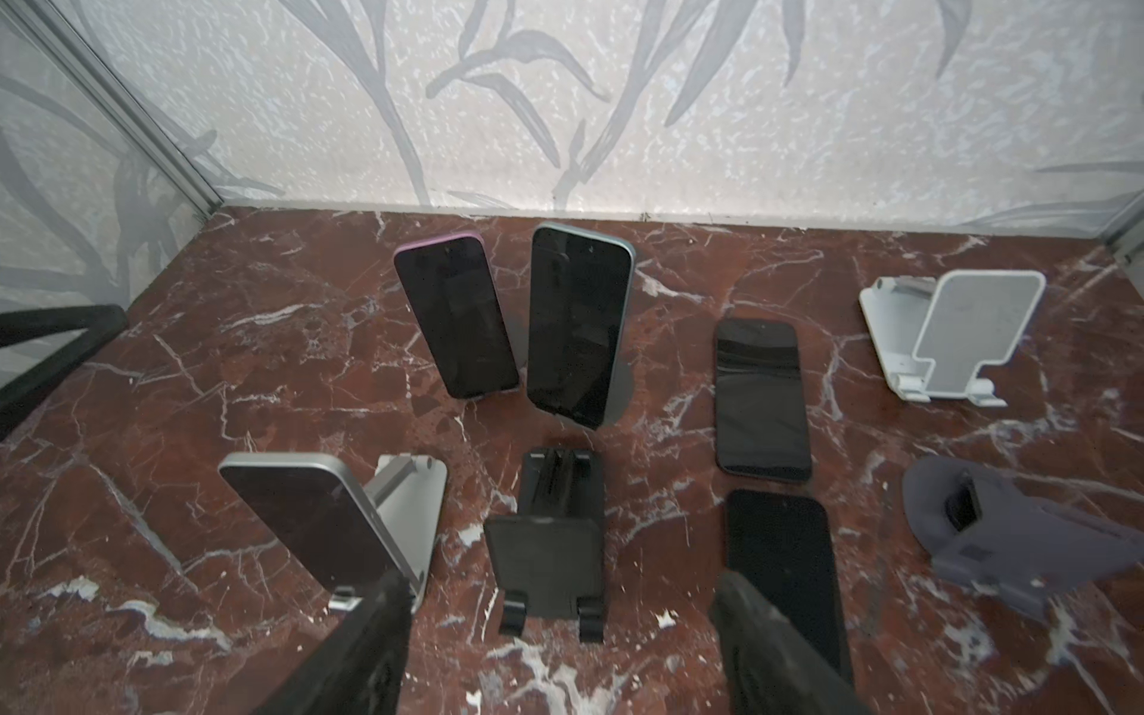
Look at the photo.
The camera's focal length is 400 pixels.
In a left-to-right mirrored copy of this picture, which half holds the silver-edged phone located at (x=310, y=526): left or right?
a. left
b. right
b
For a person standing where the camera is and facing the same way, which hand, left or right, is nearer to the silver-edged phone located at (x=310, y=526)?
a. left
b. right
a
